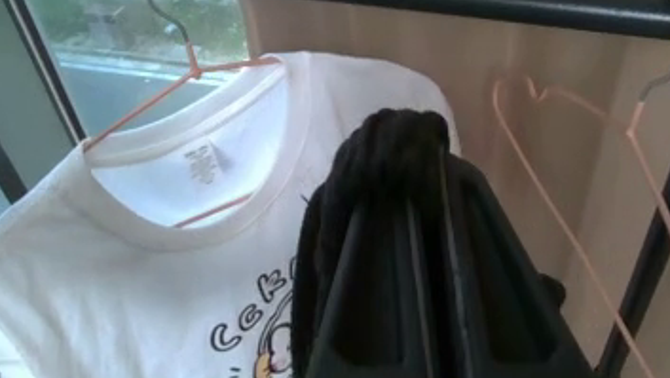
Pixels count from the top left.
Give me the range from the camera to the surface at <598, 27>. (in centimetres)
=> 32.3 centimetres
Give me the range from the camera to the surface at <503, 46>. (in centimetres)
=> 58.5 centimetres
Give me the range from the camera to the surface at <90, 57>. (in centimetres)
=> 113.0 centimetres
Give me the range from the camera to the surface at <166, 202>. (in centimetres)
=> 50.2 centimetres
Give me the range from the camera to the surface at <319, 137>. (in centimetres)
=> 53.2 centimetres
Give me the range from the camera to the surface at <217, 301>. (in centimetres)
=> 58.8 centimetres
